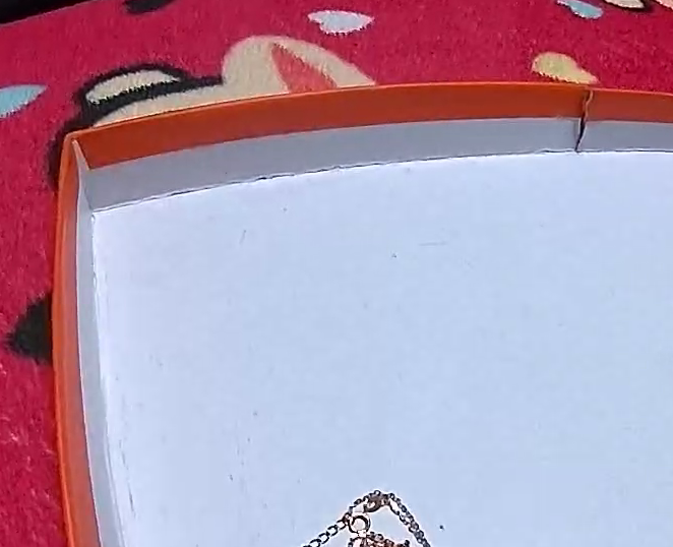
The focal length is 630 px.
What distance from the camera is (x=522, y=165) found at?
225 mm

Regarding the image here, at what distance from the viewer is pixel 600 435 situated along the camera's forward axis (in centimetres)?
15.1

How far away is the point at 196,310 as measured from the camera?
0.169m

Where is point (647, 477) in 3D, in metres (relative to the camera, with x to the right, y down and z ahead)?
(0.082, 0.051, 0.143)

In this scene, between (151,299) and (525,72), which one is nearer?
(151,299)

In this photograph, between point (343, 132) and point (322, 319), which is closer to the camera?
point (322, 319)

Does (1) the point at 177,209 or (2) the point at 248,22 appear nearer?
(1) the point at 177,209

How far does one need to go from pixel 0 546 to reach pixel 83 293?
68 millimetres

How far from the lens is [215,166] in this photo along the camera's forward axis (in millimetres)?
198

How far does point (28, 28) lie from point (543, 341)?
1.073 ft

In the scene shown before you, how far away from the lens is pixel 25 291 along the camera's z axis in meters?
0.180

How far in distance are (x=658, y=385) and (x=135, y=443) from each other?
0.475ft

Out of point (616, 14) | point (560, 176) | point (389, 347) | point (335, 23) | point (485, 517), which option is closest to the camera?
point (485, 517)

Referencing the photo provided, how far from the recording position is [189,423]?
14.6 cm

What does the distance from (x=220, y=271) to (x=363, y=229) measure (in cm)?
4.6

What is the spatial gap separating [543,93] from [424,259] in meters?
0.086

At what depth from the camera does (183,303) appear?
0.560 feet

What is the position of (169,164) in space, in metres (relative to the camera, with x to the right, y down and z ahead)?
(-0.053, -0.036, 0.192)

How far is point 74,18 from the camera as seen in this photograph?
32.0 centimetres

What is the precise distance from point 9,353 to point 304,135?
0.371 feet

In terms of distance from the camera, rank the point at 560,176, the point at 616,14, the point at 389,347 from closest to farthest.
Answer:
the point at 389,347
the point at 560,176
the point at 616,14

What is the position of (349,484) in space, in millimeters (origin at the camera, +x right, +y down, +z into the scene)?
(3, 48, 138)

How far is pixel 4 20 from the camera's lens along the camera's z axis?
3.477 ft
